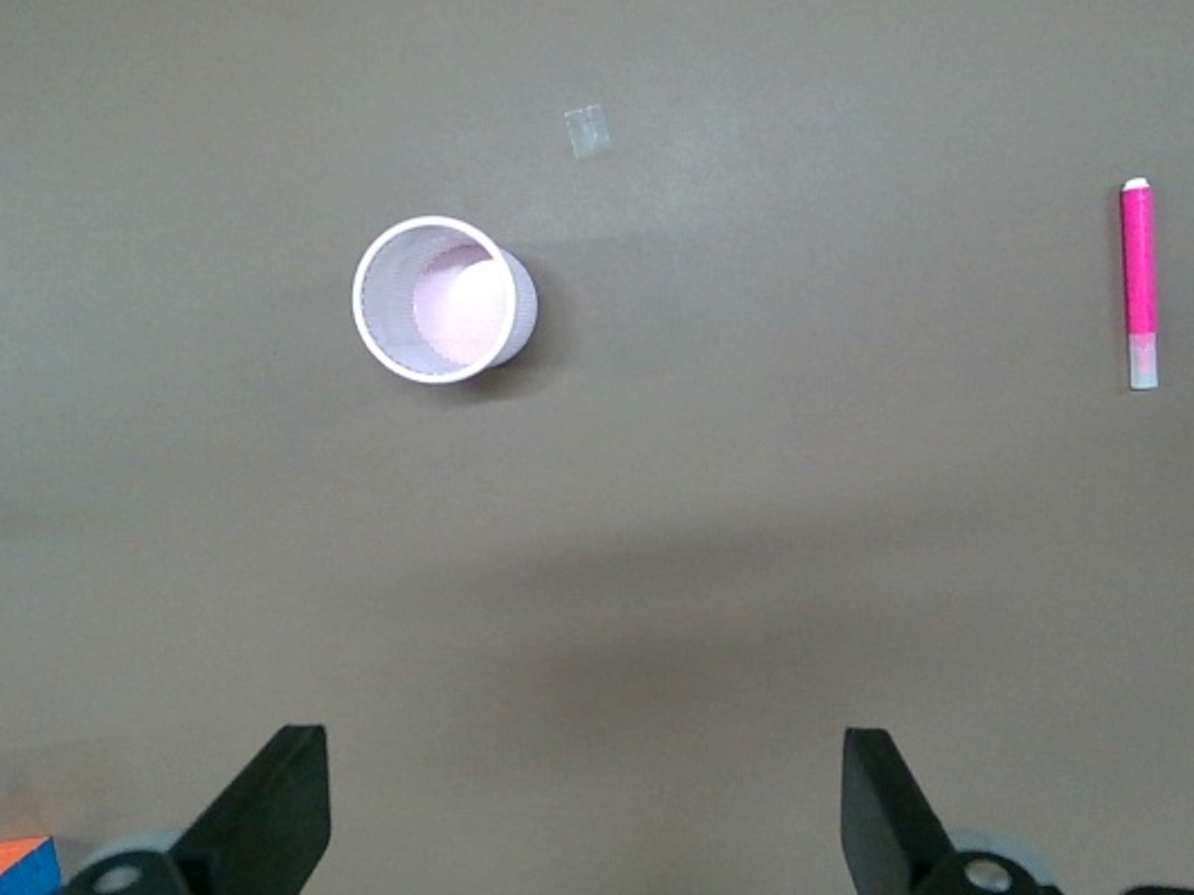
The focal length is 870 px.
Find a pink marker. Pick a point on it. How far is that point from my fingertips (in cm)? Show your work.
Where the fingertips would meet: pixel (588, 748), depth ≈ 16.4 cm
Pink marker: pixel (1138, 219), depth ≈ 53.5 cm
Forward = object depth − fingertip depth = 53.5 − 16.4 = 37.1 cm
Right of the fingertips ≈ 31.7 cm
Down from the fingertips ≈ -18.6 cm
Straight-line distance = √(forward² + right² + down²) = √(37.1² + 31.7² + (-18.6)²) = 52.2 cm
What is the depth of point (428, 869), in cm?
61.2
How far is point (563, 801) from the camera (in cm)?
60.3
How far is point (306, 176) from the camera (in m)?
0.562
